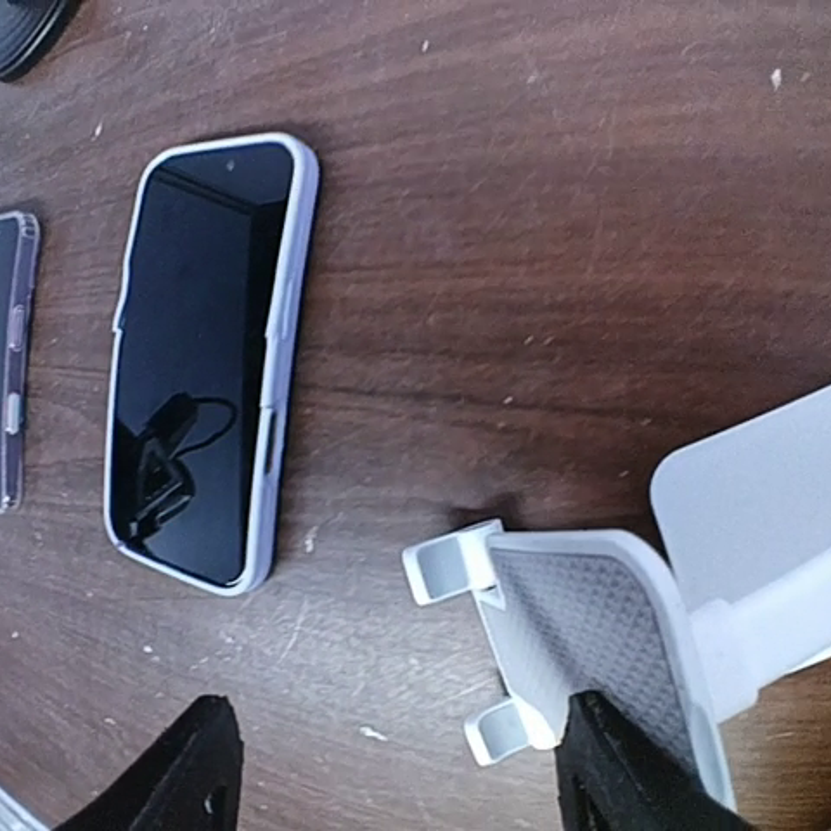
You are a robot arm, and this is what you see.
The off-center distance of the phone located at (220,225) from the gripper centerline is 57 millimeters to the left.
Reaching the black stand located at (25,26) means the fingers travel 210 millimeters to the left, 192 millimeters up and 244 millimeters forward.
The phone located at (220,225) lies ahead of the gripper tips, along the gripper axis, by 126 millimeters.
In the wrist camera image, the vertical offset of the phone located at (220,225) from the gripper's pointing line is 70 millimeters up.
